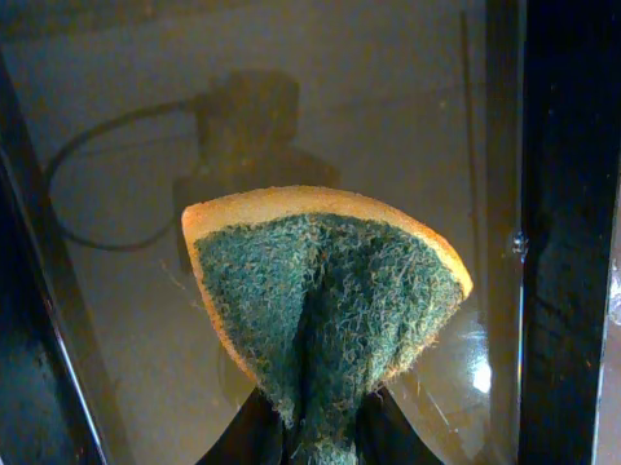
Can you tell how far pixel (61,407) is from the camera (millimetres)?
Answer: About 146 millimetres
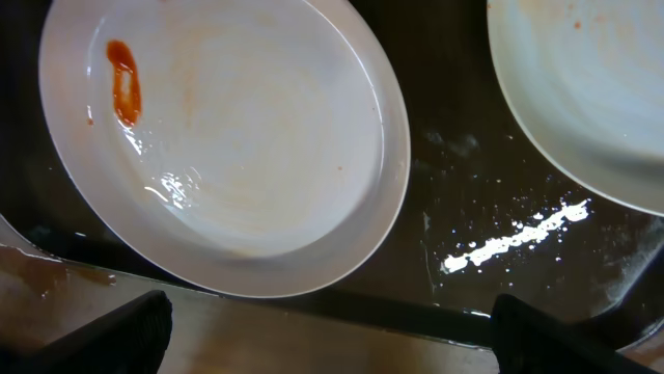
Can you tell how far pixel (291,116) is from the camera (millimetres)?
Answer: About 176 millimetres
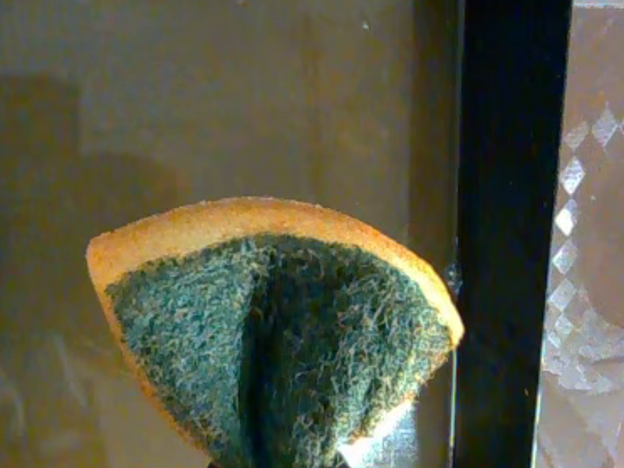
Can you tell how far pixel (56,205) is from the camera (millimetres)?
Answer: About 141 millimetres
